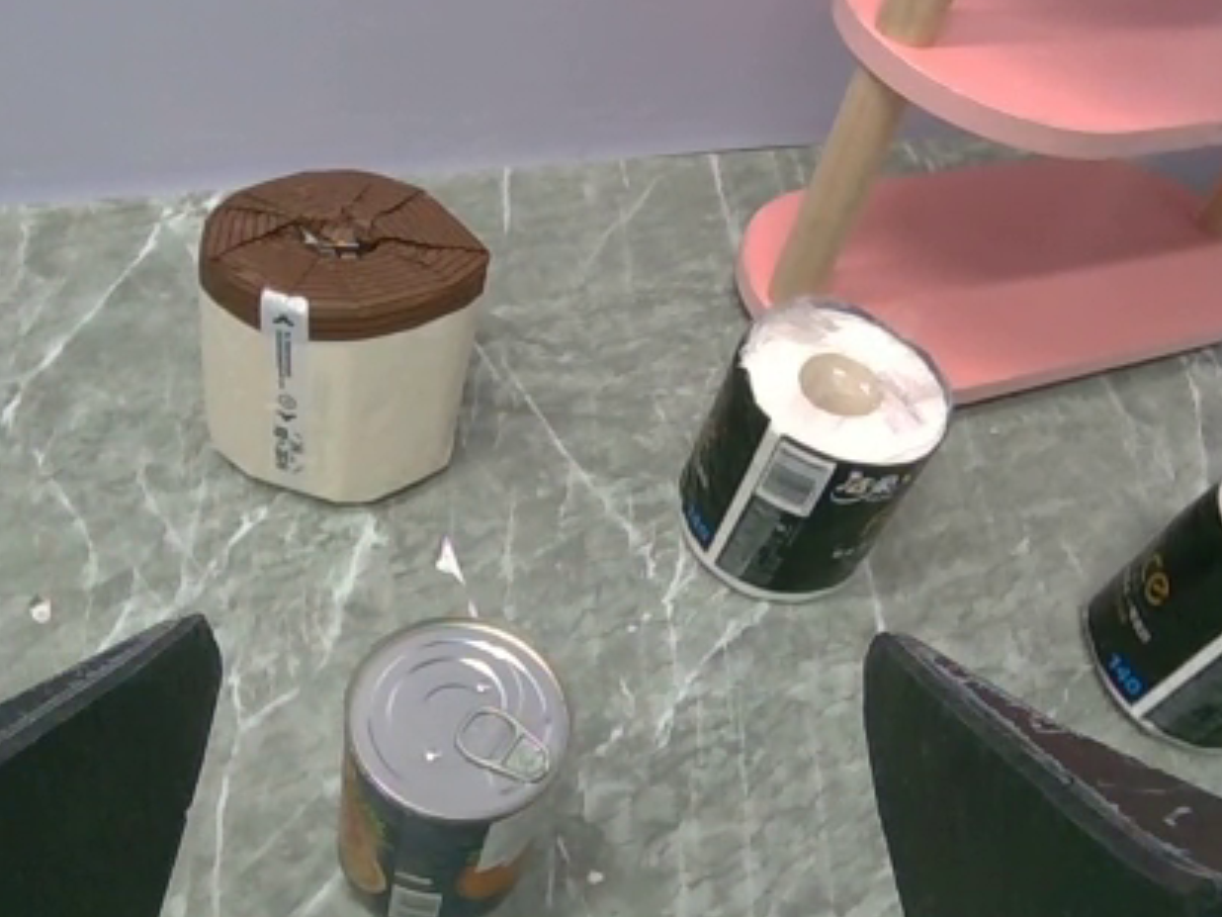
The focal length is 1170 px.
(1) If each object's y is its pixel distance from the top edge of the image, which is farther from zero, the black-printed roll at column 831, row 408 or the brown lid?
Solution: the black-printed roll
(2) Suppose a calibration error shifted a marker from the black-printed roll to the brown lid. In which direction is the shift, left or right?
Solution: left
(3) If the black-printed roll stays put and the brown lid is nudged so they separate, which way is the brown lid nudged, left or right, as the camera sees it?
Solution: left
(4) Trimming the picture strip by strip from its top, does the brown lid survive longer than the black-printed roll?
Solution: no
